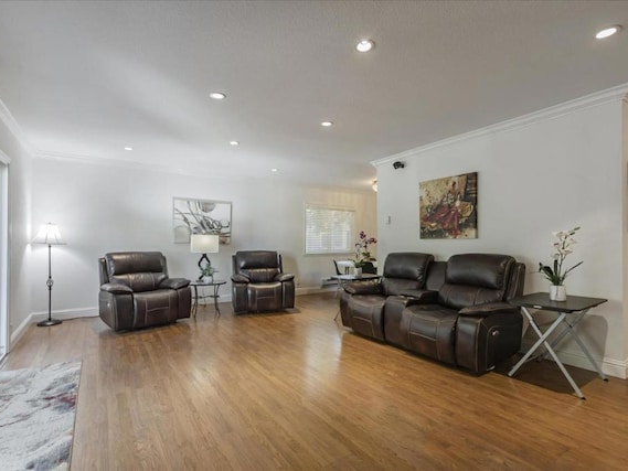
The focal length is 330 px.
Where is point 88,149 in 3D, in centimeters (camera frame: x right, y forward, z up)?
(-318, 469, 122)

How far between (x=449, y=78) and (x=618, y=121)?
1.58 m

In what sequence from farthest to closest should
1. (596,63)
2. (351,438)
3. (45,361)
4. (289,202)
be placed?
1. (289,202)
2. (45,361)
3. (596,63)
4. (351,438)

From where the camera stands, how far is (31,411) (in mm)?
2286

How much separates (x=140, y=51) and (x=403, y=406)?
9.97 feet

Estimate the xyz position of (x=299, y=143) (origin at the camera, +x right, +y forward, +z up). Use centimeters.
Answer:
(-19, 441, 121)

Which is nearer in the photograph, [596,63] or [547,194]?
[596,63]

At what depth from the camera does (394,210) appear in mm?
5022

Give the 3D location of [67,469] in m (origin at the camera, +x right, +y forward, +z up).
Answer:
(-1.27, 1.71, -1.20)

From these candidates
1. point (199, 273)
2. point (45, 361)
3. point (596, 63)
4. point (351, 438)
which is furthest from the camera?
point (199, 273)

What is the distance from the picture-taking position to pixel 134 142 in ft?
14.3

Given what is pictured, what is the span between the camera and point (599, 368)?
2.88 meters

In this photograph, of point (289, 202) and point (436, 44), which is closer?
point (436, 44)

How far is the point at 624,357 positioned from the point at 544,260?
38.9 inches

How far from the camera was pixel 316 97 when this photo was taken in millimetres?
2987

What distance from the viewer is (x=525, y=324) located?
3.48 metres

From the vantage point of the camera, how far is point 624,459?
1828 mm

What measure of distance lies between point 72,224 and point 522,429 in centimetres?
593

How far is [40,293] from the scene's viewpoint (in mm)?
4798

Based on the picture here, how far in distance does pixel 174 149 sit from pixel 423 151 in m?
3.44

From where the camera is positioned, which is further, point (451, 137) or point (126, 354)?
point (451, 137)

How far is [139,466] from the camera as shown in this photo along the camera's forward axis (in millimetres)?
1740

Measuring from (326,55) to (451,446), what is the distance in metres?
2.58
